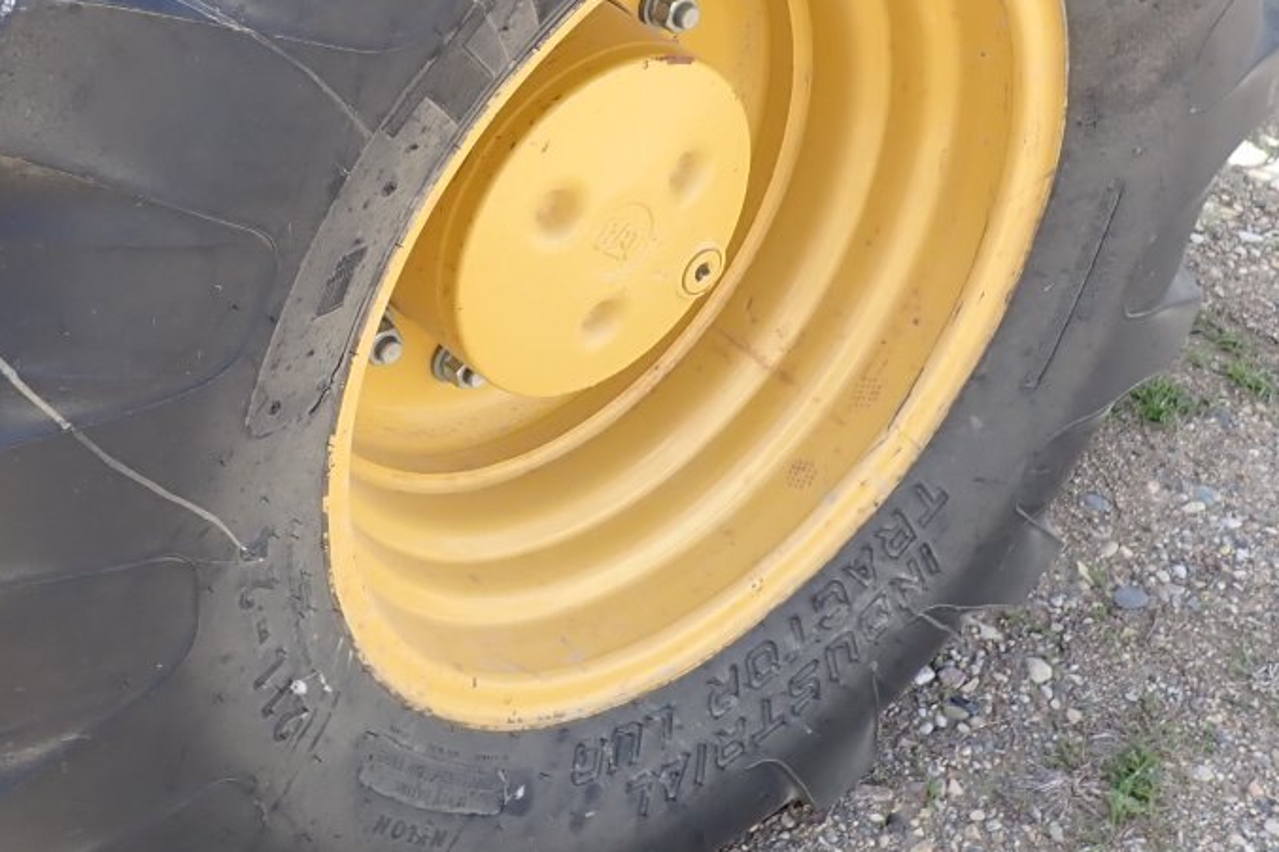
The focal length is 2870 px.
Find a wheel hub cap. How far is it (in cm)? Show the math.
Location: (588, 210)
Opposite edges: (478, 371), (690, 61)
Span in pixels = √((690 − 478)² + (371 − 61)²) = 376 px
Real span ≈ 26.0 cm
Distance from the camera = focal length × real span / span in pixels = 2870 × 26.0 / 376 = 198.5 cm
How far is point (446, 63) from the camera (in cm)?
166.9
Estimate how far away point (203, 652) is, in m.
1.753
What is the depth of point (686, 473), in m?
2.267
